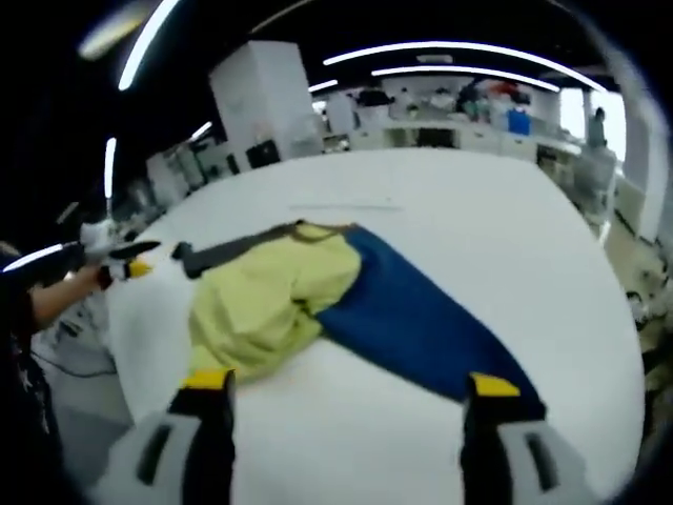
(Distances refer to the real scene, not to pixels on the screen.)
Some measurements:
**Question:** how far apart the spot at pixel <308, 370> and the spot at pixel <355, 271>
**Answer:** 13.0 cm.

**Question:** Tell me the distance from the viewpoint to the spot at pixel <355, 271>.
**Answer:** 27.0 cm.

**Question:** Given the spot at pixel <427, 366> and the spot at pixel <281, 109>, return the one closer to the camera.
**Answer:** The spot at pixel <427, 366>.

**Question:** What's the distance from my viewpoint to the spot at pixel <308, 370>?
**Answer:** 20.2 cm.

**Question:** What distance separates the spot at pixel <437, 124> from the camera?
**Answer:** 176.3 cm.

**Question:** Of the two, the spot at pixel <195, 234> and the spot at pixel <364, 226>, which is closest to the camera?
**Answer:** The spot at pixel <364, 226>.

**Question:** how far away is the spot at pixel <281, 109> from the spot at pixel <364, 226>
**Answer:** 286.2 cm.

